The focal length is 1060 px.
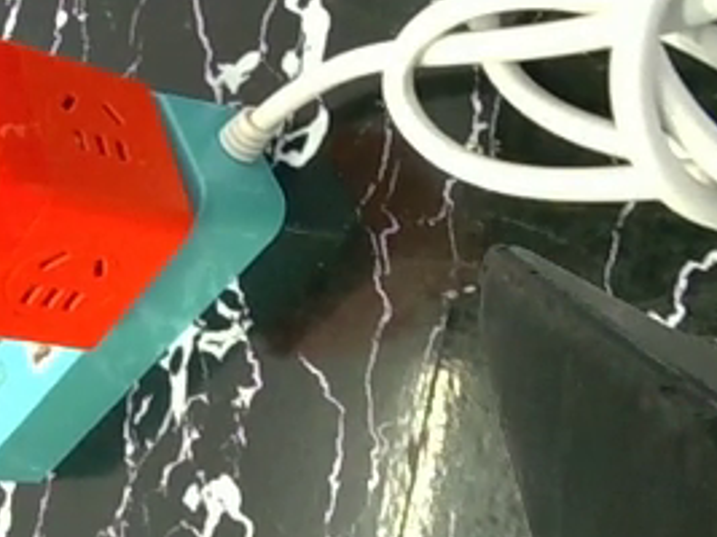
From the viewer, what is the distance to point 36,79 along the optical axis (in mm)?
266

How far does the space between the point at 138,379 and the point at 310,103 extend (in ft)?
0.362

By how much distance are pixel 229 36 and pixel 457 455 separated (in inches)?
5.85

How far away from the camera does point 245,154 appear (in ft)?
0.983

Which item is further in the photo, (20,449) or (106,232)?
(20,449)

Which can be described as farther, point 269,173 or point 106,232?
point 269,173

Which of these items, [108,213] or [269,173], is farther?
[269,173]

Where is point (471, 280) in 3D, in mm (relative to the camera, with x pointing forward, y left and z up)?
(264, -26, -2)

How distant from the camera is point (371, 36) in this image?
0.290 metres

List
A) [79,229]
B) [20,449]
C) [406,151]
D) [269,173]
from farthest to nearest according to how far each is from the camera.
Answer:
1. [20,449]
2. [269,173]
3. [406,151]
4. [79,229]

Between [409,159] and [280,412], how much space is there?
0.081 m

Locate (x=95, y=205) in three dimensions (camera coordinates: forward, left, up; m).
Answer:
(0.253, 0.065, 0.015)

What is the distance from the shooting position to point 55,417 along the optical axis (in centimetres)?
34.2

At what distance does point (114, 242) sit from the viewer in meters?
0.265

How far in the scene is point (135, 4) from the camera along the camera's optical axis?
364mm

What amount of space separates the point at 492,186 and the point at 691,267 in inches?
1.73

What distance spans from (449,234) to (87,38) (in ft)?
0.608

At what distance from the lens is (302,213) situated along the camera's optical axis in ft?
0.990

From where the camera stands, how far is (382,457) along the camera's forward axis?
0.277 metres

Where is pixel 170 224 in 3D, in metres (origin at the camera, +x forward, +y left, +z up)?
(0.269, 0.049, 0.011)

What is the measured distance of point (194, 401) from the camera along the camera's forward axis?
326 mm

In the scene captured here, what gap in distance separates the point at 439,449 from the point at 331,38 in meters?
0.117

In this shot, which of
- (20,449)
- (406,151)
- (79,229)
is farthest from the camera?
(20,449)
